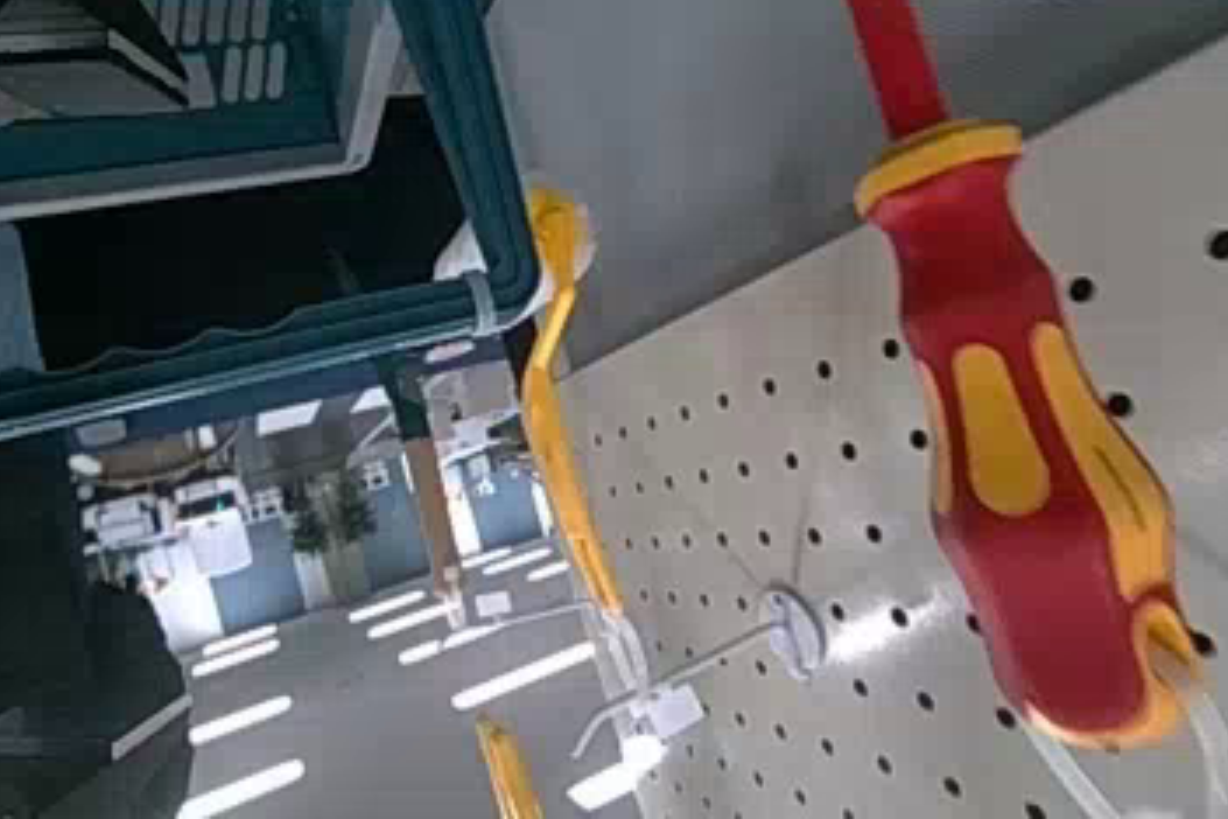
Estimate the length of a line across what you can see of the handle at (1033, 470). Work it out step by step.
Real size ≈ 9.6 cm
Endpoints: (899, 145), (1145, 740)
Size in pixels = √((1145 − 899)² + (740 − 145)²) = 644 px
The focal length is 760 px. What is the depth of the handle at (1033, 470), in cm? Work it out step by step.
Depth = focal length × real size / size in pixels = 760 × 9.6 / 644 = 11.3 cm
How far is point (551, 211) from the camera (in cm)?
24.7
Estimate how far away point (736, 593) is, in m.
0.331
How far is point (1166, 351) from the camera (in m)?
0.167
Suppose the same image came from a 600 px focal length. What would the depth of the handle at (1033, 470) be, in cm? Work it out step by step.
Depth = focal length × real size / size in pixels = 600 × 9.6 / 644 = 8.9 cm
